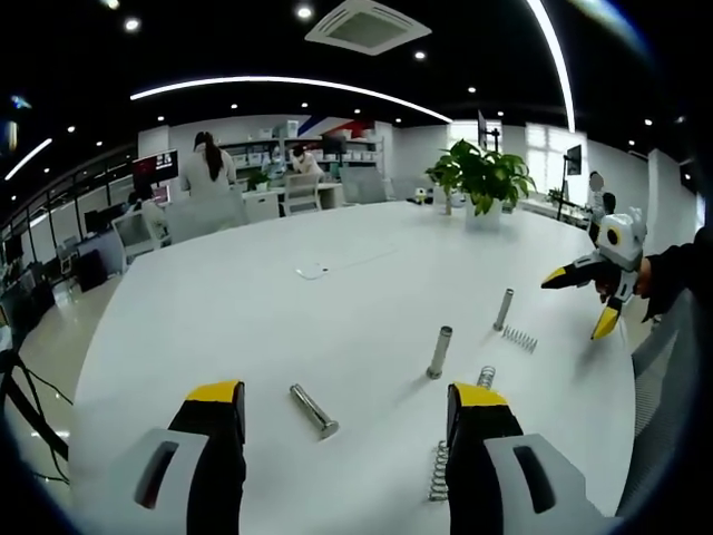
| pixel (x=287, y=253) depth value | 1.8 ft. |
| further back: pixel (x=364, y=427) or pixel (x=208, y=185) | Pixel (x=208, y=185). |
| distance camera to pixel (x=425, y=117) | 17.7 ft. |
| depth of pixel (x=370, y=191) | 7.2 ft. |
| pixel (x=300, y=436) observed depth | 0.5 ft. |
| pixel (x=240, y=133) z-depth | 13.8 ft. |
